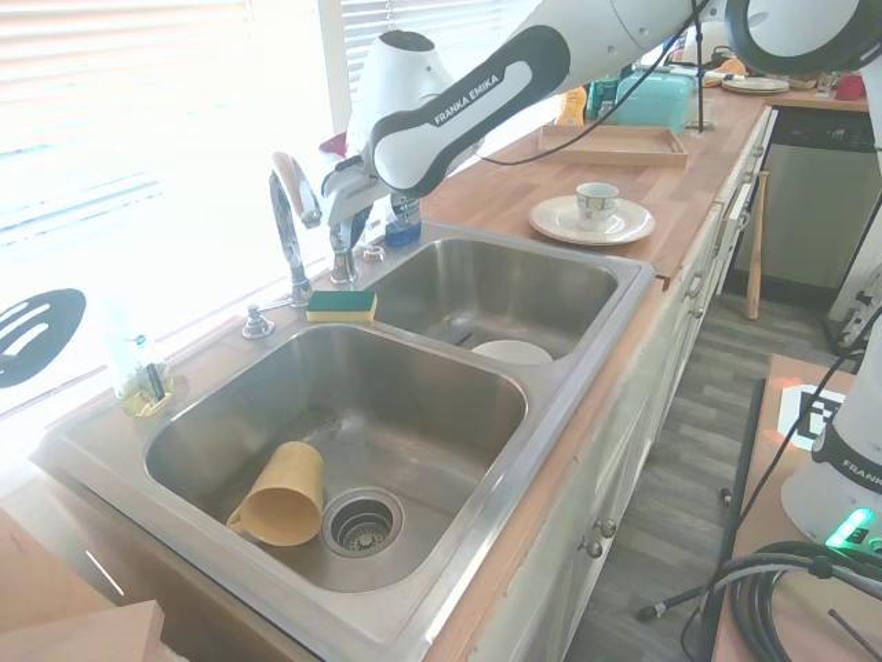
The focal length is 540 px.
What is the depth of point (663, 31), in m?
0.509
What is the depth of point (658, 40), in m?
0.522
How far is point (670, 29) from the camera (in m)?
0.510
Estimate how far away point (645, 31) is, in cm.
50.7
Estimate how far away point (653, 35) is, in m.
0.512
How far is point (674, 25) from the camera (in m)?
0.505
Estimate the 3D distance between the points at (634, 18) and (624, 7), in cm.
1.3
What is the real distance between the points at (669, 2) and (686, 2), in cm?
1.6
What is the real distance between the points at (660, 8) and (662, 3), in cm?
0.5
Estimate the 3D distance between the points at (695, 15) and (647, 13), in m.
0.048
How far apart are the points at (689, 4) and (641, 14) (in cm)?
4.1
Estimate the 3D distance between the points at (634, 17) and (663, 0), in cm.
2.6
